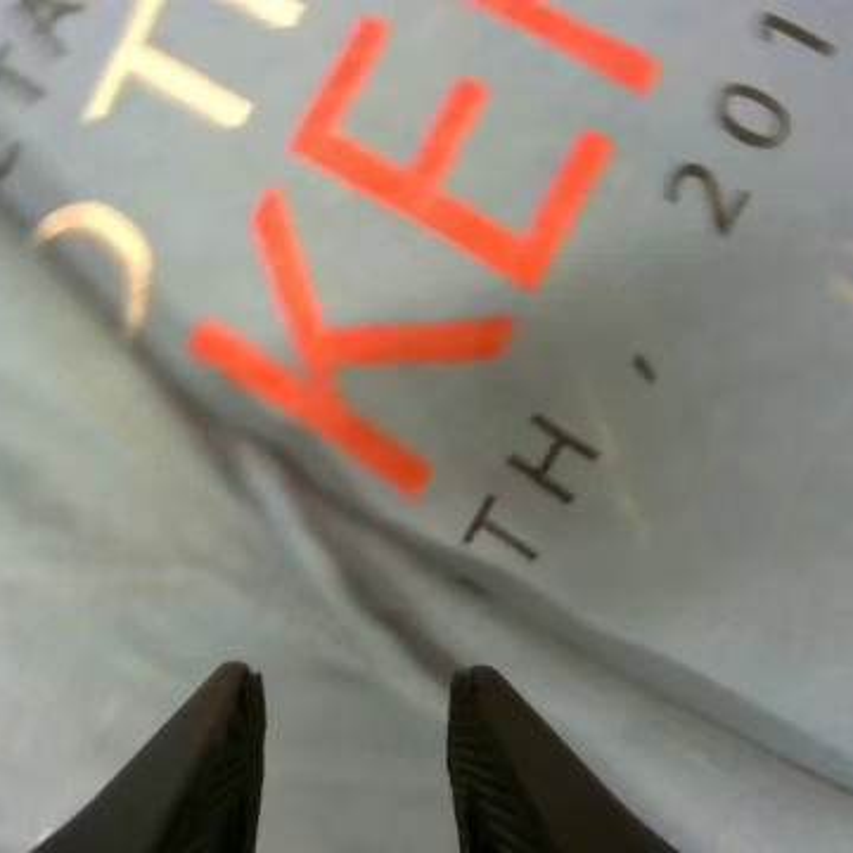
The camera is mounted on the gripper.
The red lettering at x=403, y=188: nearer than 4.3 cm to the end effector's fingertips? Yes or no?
No
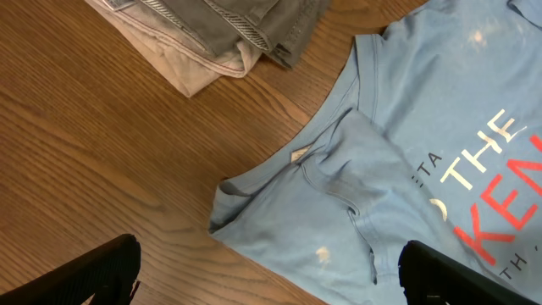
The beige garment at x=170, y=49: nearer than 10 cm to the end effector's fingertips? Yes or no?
No
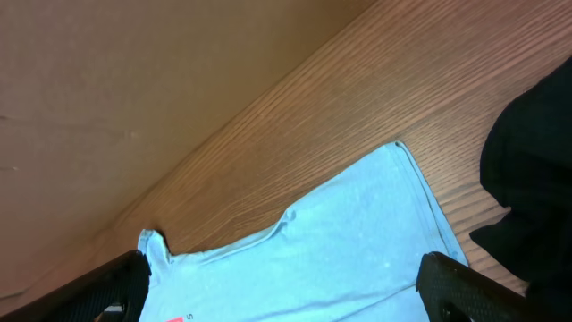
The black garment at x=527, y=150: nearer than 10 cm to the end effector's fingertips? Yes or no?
No
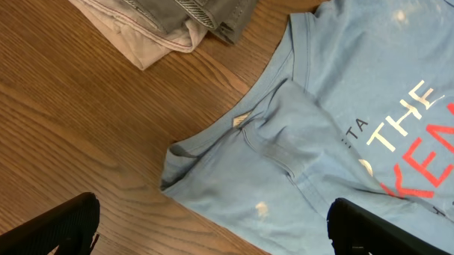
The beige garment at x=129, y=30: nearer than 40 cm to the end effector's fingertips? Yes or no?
Yes
